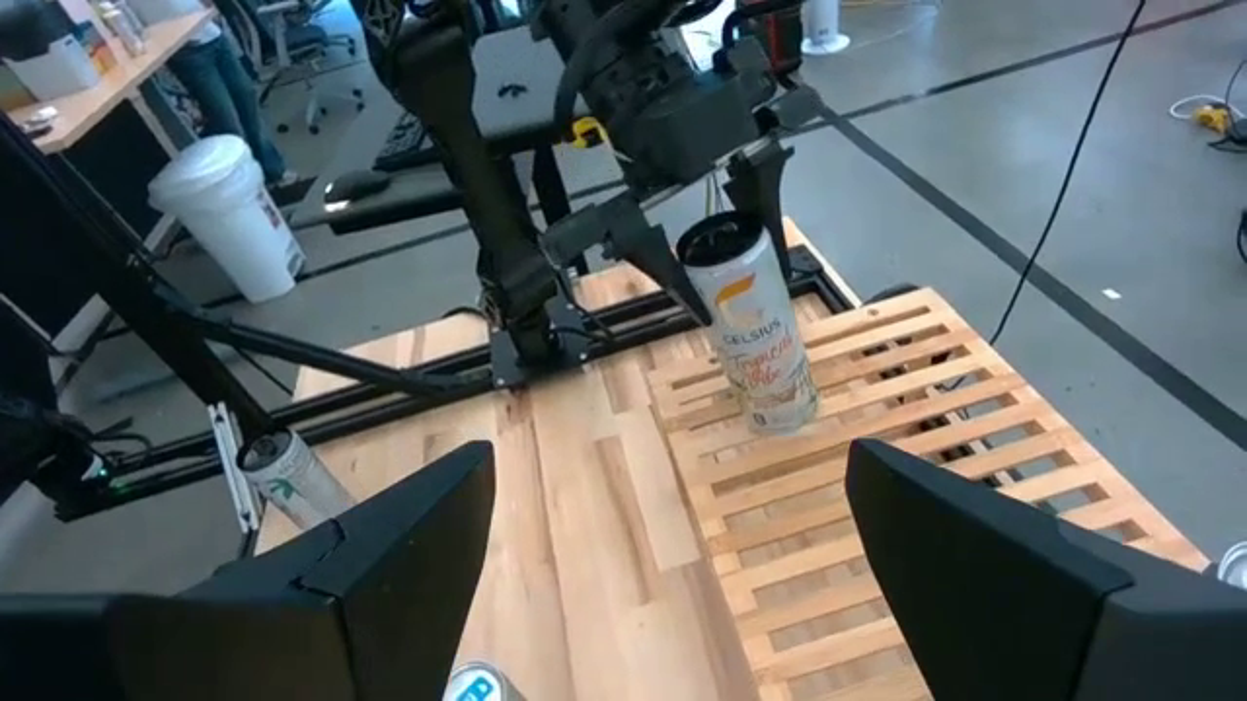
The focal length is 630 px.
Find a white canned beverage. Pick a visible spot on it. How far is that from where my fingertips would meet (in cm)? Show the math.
Where the fingertips would meet: at (678, 462), depth ≈ 10.9 cm
White canned beverage: at (725, 250), depth ≈ 37.2 cm
Forward = object depth − fingertip depth = 37.2 − 10.9 = 26.3 cm
Right of the fingertips ≈ 5.4 cm
Down from the fingertips ≈ -8.1 cm
Total distance = √(forward² + right² + down²) = √(26.3² + 5.4² + (-8.1)²) = 28.0 cm
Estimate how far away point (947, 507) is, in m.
0.078
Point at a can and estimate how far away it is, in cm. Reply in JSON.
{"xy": [283, 468], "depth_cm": 57.3}
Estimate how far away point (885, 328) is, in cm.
50.8
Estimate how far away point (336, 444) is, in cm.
79.1
